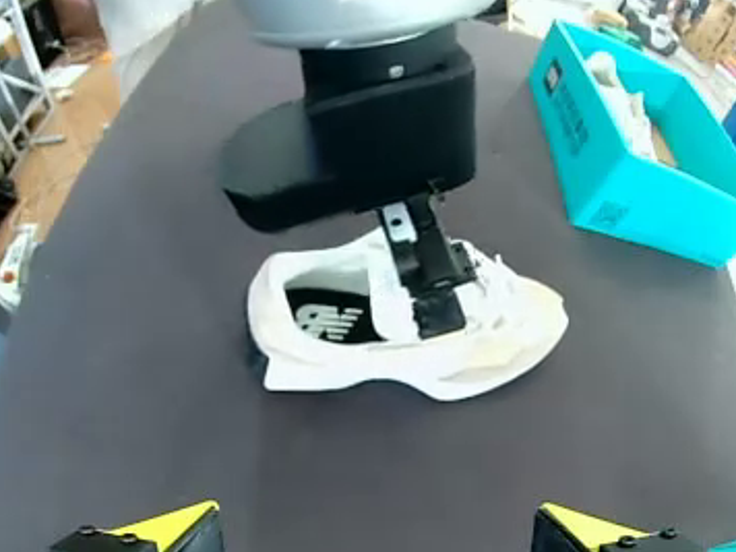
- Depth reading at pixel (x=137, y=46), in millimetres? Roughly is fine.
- 764 mm.
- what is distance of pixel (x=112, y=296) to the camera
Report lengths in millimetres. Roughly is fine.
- 396 mm.
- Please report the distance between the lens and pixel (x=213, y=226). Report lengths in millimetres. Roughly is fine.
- 452 mm.
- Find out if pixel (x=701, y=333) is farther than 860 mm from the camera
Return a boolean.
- False
